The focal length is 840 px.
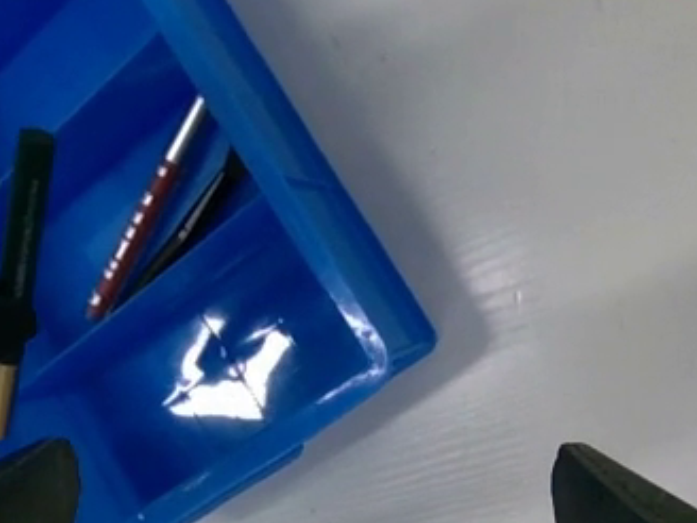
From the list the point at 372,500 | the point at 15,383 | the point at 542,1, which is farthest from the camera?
the point at 372,500

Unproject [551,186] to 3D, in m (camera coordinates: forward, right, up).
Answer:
(0.355, 0.085, 0.031)

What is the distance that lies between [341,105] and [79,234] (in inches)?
6.07

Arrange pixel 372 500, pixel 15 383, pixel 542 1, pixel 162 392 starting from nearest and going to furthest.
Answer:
1. pixel 15 383
2. pixel 542 1
3. pixel 372 500
4. pixel 162 392

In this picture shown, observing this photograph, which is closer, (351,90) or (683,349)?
(683,349)

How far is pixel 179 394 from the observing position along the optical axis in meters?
0.41

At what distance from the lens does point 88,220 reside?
433 mm

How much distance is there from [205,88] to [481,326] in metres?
0.15

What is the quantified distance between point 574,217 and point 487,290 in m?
0.05

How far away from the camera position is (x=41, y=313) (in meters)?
0.44

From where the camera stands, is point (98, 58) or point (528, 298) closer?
point (528, 298)

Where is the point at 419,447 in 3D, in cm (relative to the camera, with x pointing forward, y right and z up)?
(37.6, 3.3, -8.5)

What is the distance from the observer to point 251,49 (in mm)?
398

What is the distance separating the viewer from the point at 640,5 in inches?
13.52

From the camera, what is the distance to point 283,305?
1.293 feet

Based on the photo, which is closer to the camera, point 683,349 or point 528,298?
point 683,349

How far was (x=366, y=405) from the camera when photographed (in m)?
0.39

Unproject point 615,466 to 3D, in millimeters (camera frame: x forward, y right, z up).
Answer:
(123, 40, -31)

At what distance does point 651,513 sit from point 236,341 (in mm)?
315

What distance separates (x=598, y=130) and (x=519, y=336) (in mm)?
91

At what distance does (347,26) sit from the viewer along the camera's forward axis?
1.272 ft

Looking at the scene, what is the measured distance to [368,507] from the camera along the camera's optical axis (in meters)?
0.38

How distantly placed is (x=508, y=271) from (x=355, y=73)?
11.3 centimetres
